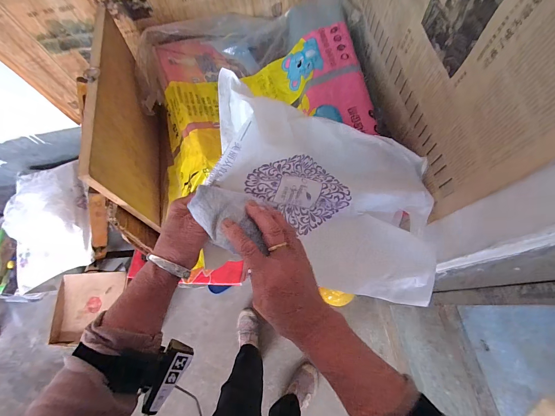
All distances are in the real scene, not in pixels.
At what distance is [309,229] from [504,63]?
0.930ft

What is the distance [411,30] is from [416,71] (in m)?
0.06

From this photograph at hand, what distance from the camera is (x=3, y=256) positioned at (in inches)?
37.94

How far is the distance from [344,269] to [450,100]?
26.4 cm

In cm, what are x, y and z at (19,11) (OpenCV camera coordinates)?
(-50.7, -38.5, 53.8)

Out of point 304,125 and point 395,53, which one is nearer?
point 304,125

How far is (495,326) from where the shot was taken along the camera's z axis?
0.52 m

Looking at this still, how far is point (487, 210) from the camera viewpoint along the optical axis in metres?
0.33

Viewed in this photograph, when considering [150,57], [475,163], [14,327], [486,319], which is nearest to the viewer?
[475,163]

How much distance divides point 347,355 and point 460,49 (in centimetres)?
36.8

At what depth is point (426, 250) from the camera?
37.6 centimetres

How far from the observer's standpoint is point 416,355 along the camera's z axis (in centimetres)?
92.0

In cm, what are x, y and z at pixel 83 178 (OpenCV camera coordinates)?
(-28.1, -4.3, 39.8)

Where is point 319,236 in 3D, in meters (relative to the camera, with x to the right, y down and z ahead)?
(0.063, 0.042, 0.409)

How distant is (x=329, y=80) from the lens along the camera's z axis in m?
0.51

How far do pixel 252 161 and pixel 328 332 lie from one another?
22.6cm

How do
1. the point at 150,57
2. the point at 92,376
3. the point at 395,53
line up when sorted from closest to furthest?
the point at 92,376, the point at 395,53, the point at 150,57

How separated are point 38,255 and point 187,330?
1.880ft

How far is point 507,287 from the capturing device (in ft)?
1.42

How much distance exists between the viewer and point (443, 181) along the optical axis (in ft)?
1.32

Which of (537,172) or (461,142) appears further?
(461,142)

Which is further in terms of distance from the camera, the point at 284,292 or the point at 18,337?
the point at 18,337

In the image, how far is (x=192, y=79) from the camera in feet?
1.95
